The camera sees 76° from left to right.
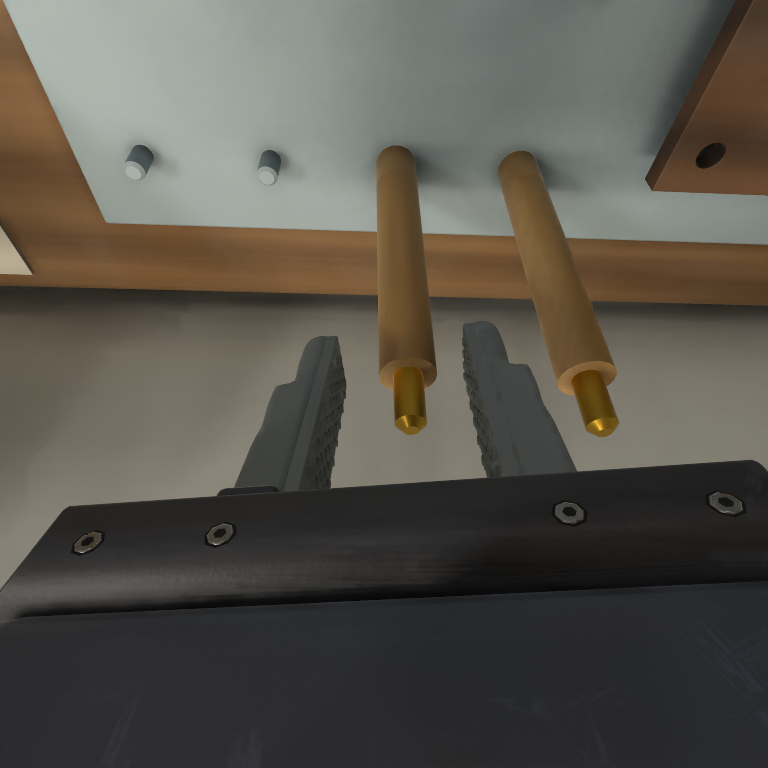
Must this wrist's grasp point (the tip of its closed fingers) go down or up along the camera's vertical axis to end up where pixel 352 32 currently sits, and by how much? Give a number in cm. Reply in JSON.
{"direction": "up", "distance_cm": 13.0}

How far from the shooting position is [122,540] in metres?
0.074

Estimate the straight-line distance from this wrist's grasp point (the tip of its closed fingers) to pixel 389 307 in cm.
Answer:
1.9

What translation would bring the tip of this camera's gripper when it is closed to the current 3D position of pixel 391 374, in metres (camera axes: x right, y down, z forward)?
(-0.004, 0.006, -0.002)

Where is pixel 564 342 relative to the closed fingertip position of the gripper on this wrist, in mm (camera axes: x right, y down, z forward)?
(55, -5, 3)

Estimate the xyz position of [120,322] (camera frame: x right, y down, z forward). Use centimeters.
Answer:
(-16.9, -3.9, 31.6)

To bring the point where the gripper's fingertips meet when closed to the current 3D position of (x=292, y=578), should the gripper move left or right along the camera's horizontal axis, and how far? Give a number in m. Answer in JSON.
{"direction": "left", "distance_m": 0.018}

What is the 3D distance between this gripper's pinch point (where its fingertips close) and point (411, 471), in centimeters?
11.5

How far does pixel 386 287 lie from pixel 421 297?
0.014 metres

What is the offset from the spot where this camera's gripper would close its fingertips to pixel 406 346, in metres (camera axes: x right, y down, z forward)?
(0.001, -0.003, -0.006)

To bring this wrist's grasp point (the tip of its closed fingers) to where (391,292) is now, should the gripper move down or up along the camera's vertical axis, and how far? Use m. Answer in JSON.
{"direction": "up", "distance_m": 0.023}

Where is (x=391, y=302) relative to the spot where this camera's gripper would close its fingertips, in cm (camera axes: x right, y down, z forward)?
(-0.3, -1.9, 0.8)

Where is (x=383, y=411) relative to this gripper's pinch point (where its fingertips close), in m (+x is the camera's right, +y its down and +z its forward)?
(-0.006, 0.025, 0.122)

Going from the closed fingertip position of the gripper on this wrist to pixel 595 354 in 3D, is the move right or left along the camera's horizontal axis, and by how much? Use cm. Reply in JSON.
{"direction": "right", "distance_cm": 6.2}

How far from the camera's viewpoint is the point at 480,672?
0.168ft

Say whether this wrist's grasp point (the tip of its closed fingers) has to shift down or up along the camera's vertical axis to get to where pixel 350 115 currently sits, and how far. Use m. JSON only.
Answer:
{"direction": "up", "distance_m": 0.111}

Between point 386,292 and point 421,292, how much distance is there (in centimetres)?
1.2

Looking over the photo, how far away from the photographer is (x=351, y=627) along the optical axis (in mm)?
57

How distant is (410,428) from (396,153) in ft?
0.472

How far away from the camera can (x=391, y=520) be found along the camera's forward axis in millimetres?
72
